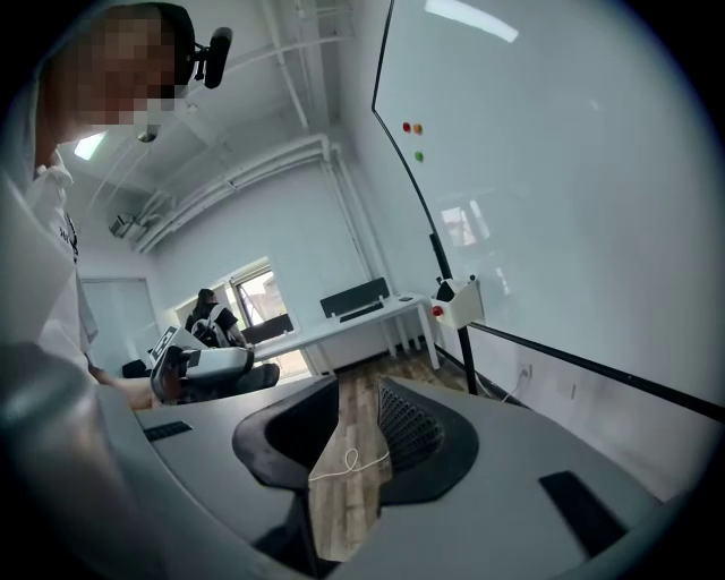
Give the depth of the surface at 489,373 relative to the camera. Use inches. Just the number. 38.1
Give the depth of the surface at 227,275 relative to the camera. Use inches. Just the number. 79.4
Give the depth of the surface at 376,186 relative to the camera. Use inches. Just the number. 72.7
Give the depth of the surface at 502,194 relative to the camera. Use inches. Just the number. 9.4
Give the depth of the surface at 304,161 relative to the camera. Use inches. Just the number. 75.5
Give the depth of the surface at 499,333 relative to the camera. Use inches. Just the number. 15.0
